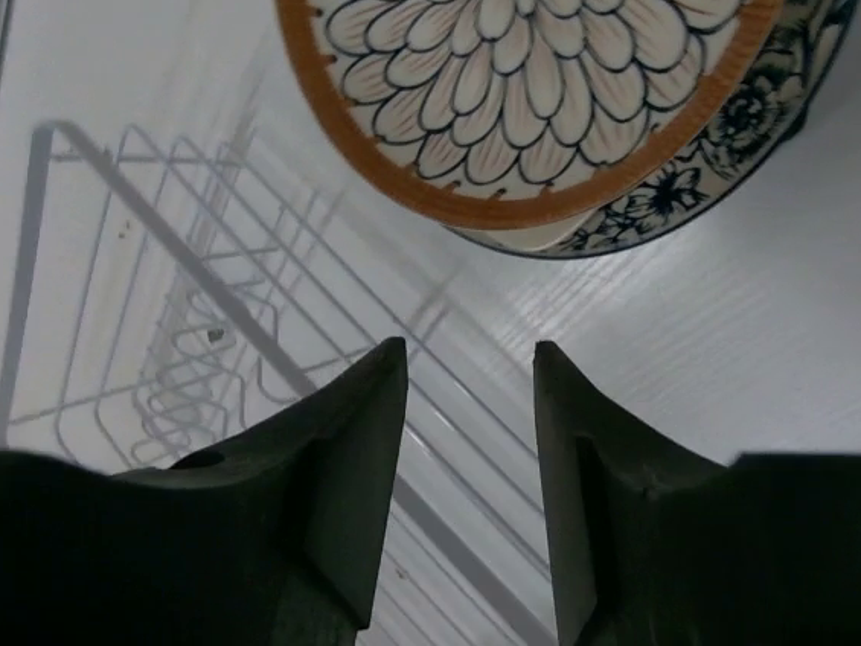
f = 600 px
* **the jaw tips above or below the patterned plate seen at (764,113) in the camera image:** Below.
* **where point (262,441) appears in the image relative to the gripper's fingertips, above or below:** Below.
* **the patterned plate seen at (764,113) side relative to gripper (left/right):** Right.
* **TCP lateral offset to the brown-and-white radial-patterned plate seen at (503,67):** Right by 0.9 cm.
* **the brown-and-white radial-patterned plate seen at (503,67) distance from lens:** 23.7 cm.
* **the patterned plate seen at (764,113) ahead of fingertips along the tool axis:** 8.5 cm.
